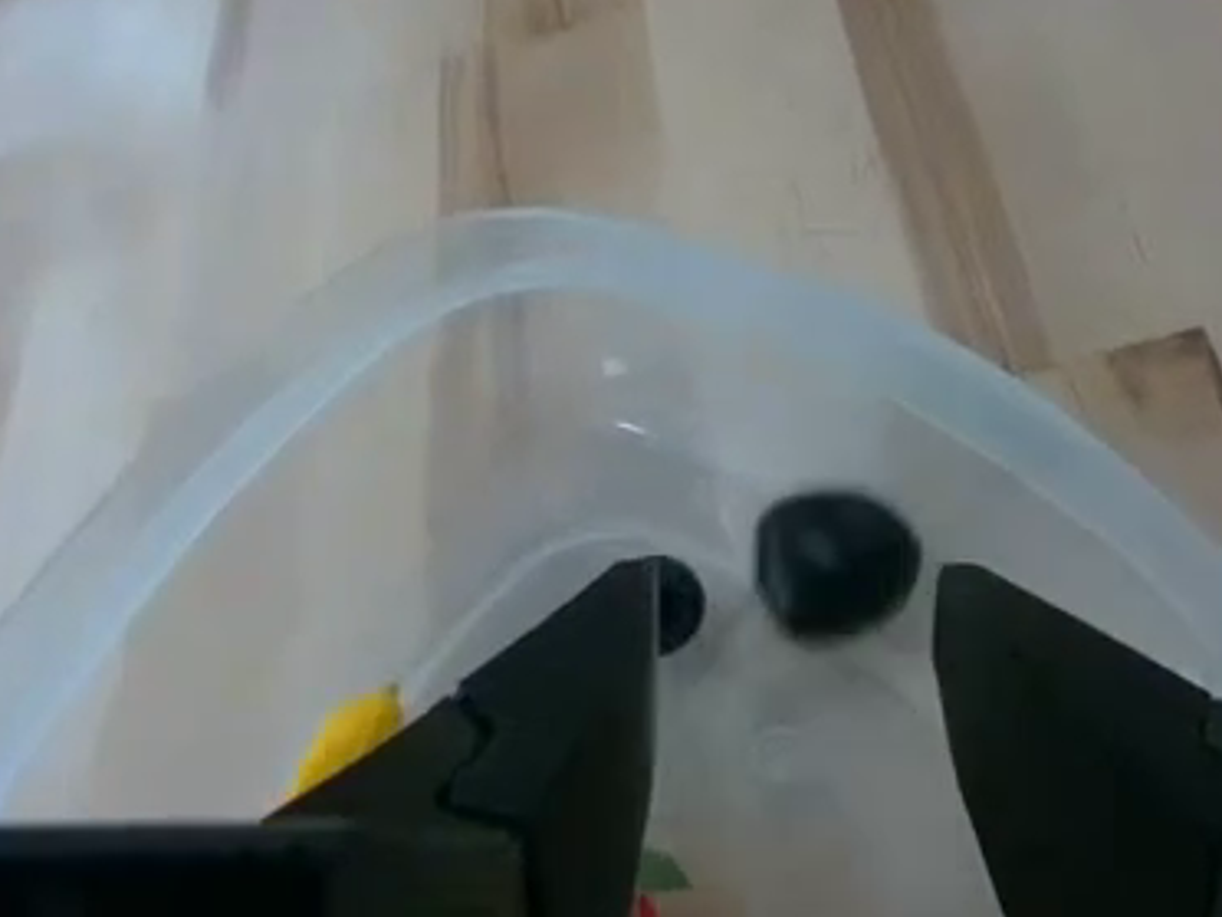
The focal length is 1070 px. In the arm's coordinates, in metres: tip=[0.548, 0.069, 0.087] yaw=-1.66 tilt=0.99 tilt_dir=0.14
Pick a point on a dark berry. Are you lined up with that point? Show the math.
Dark berry: pixel (839, 560)
Going straight down, the gripper lands at: (905, 772)
Error right in the image ≈ -0.003 m
Error up in the image ≈ 0.028 m
Image right, in the arm's axes = (cos(yaw), sin(yaw)) = (cos(-1.66), sin(-1.66)) = (-0.089, -0.996)
Image up, in the arm's axes = (-sin(yaw), cos(yaw)) = (0.996, -0.089)
Move = error right × image right + error up × image up = -0.003 × (-0.089, -0.996) + 0.028 × (0.996, -0.089) = (0.028, 0.000) m
Goal = tip + move = (0.548, 0.069) + (0.028, 0.000) = (0.576, 0.069) m
Distance to move = √(0.028² + 0.000²) = 0.028 m
Lined up (within 0.02 m)? 0.028 ≥ 0.02, so no
